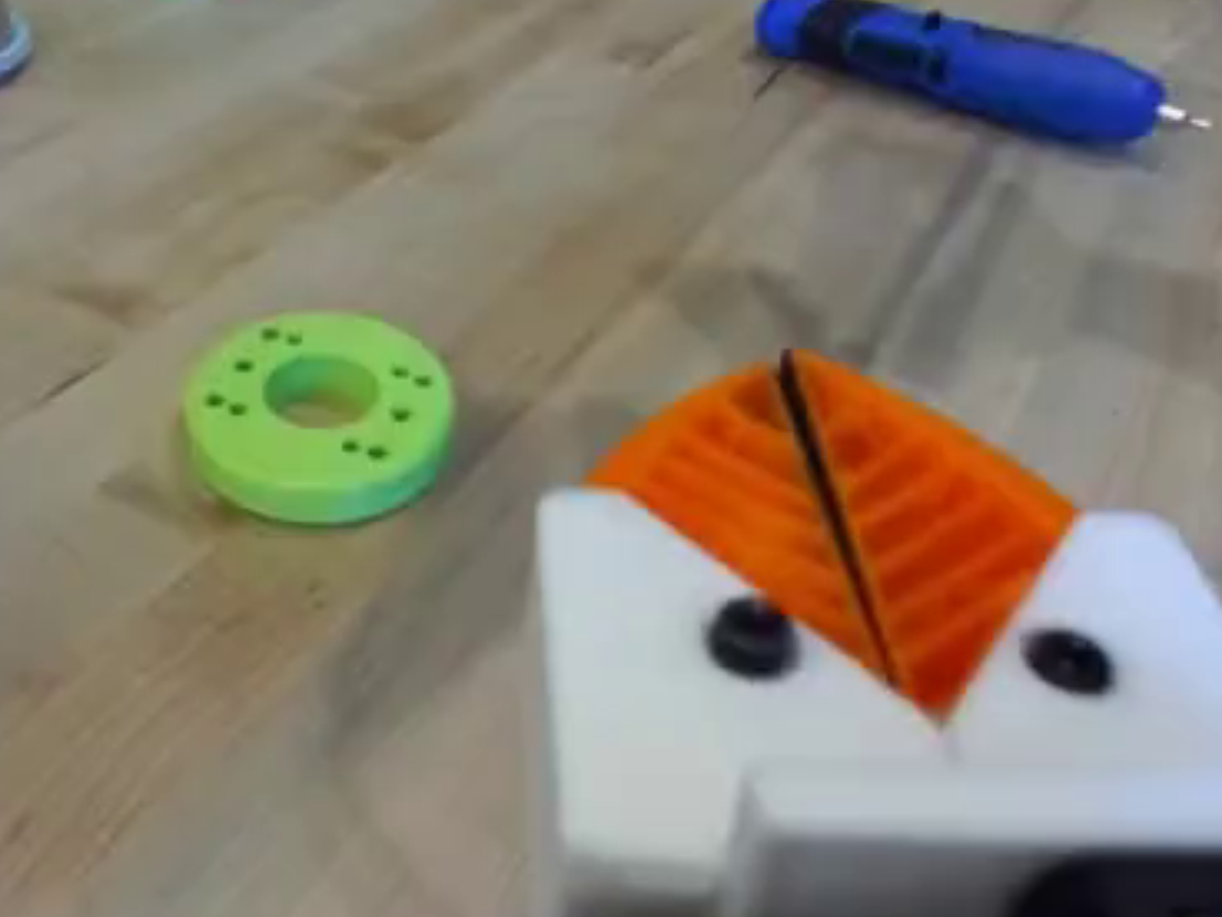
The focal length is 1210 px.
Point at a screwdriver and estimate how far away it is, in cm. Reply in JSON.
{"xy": [954, 64], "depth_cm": 61.5}
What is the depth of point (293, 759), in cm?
31.5
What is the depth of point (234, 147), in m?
0.553
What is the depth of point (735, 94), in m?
0.634
